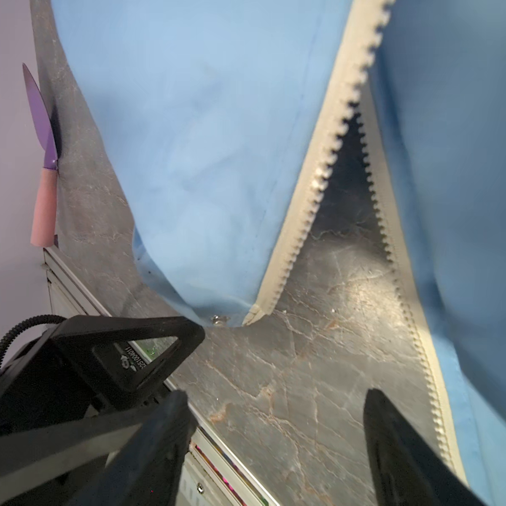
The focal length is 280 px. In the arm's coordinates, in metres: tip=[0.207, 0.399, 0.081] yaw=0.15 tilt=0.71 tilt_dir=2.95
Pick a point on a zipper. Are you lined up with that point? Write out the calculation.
Zipper: at (368, 18)
Spot straight below the gripper: (356, 322)
Offset right in the image ≈ 0.024 m
Offset up in the image ≈ 0.099 m
Image right, in the arm's axes = (cos(yaw), sin(yaw)) = (cos(0.15), sin(0.15)) = (0.989, 0.149)
Image up, in the arm's axes = (-sin(yaw), cos(yaw)) = (-0.149, 0.989)
Move = offset right * image right + offset up * image up = 0.024 * (0.989, 0.149) + 0.099 * (-0.149, 0.989) = (0.009, 0.101) m
Target = tip + move = (0.207, 0.399) + (0.009, 0.101) = (0.216, 0.500) m
Distance to move = sqrt(0.009^2 + 0.101^2) = 0.101 m
Lined up (within 0.02 m)? 0.101 >= 0.02, so no
